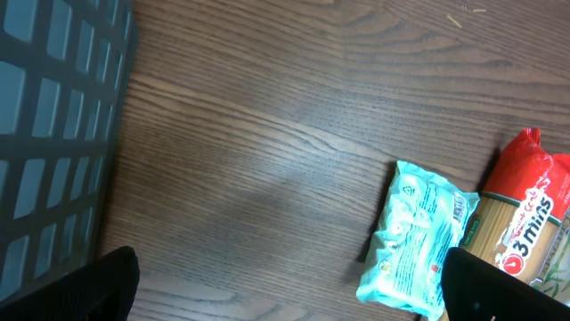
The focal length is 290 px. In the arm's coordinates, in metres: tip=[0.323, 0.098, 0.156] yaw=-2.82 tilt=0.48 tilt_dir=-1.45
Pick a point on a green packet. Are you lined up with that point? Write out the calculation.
Green packet: pixel (428, 209)
Going straight down, the gripper lands at: (265, 200)
Offset right in the image ≈ 0.140 m
Offset up in the image ≈ -0.004 m
Image right, in the arm's axes = (cos(yaw), sin(yaw)) = (cos(-2.82), sin(-2.82)) = (-0.949, -0.316)
Image up, in the arm's axes = (-sin(yaw), cos(yaw)) = (0.316, -0.949)
Move = offset right * image right + offset up * image up = 0.140 * (-0.949, -0.316) + (-0.004) * (0.316, -0.949) = (-0.134, -0.040) m
Goal = tip + move = (0.323, 0.098) + (-0.134, -0.040) = (0.189, 0.058) m
Distance to move = sqrt((-0.134)^2 + (-0.040)^2) = 0.140 m
Lined up (within 0.02 m)? 0.140 >= 0.02, so no
